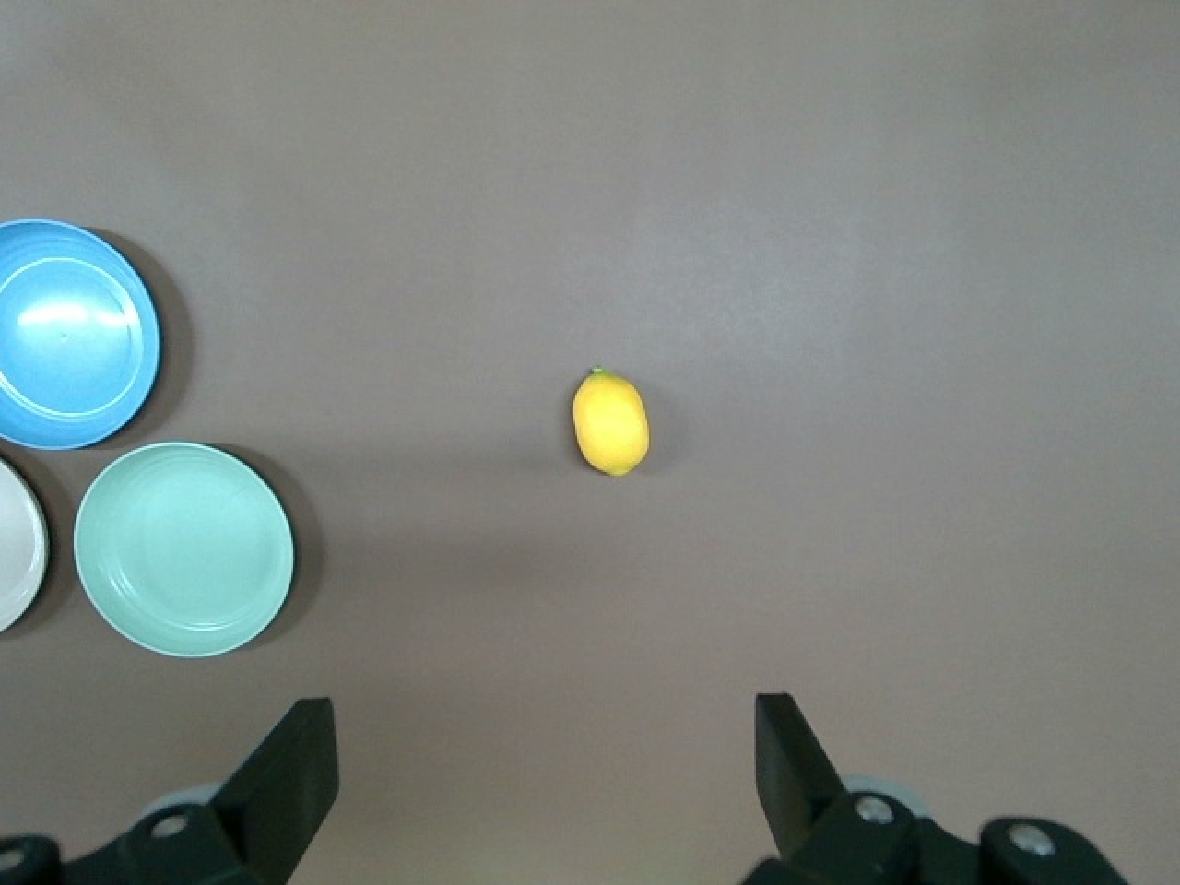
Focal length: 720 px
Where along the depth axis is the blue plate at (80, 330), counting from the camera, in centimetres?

It's 63.1 centimetres away.

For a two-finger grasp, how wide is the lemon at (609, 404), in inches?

2.4 inches wide.

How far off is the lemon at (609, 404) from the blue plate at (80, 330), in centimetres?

It comes to 47.9 centimetres.

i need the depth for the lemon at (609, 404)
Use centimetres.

Roughly 58.1 centimetres from the viewpoint.

